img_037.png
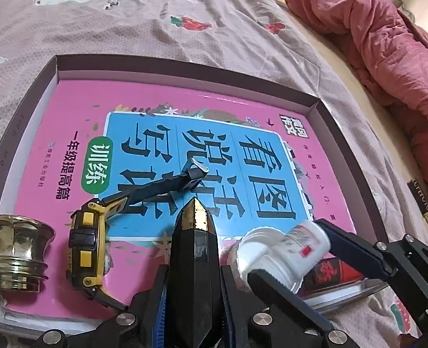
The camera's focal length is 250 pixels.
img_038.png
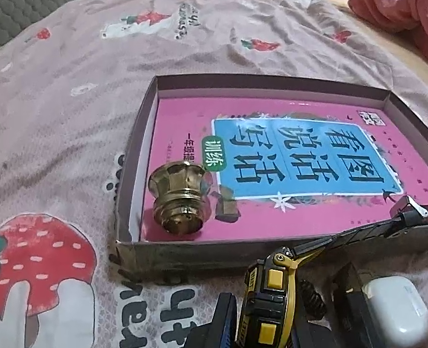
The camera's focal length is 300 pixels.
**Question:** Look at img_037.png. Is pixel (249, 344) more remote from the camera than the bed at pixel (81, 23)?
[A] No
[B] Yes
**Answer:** A

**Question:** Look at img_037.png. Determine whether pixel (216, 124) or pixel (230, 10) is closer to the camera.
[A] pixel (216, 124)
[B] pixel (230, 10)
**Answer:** A

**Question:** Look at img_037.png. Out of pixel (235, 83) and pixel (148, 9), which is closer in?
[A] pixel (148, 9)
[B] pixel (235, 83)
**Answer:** B

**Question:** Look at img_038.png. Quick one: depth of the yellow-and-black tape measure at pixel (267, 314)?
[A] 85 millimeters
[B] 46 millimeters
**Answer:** A

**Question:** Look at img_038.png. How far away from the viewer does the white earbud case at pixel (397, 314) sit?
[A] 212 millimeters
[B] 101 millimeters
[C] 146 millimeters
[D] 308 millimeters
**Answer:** C

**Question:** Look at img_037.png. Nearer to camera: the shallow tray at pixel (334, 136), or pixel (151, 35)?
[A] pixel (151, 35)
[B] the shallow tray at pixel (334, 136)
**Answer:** B

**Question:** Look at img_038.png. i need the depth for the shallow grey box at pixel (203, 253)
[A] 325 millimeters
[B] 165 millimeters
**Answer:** B

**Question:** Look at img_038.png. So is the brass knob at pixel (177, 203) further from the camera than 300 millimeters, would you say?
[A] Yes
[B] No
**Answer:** B

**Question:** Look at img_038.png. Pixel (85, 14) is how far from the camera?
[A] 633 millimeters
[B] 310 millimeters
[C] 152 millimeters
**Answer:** A

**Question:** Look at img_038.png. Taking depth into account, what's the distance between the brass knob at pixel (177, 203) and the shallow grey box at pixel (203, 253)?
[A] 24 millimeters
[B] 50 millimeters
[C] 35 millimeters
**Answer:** C

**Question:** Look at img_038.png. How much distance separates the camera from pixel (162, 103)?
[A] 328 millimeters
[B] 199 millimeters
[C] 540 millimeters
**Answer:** A

